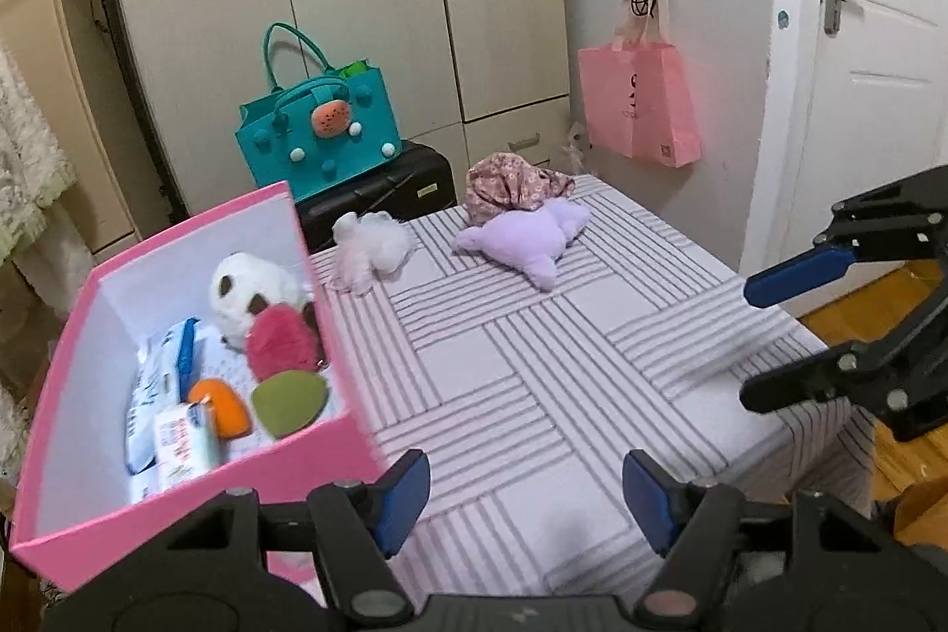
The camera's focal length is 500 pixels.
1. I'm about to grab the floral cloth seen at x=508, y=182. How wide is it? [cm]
Around 5.4 cm, I'd say.
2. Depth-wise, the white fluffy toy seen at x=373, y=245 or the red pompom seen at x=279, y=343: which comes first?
It looks like the red pompom is nearer.
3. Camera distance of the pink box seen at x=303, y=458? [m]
The pink box seen at x=303, y=458 sits about 0.175 m away.
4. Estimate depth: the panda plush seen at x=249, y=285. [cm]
Roughly 33.2 cm.
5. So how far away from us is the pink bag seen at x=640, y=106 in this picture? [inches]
37.7 in from the camera.
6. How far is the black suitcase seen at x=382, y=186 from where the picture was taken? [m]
0.905 m.
